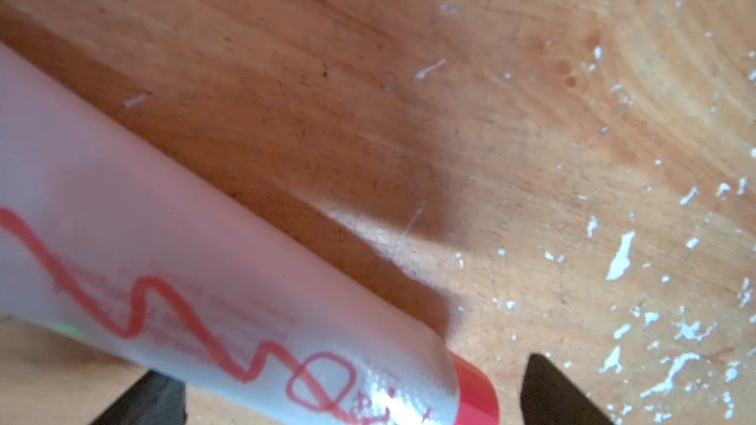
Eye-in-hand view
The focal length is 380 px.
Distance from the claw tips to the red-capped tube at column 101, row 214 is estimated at 6.8 cm.
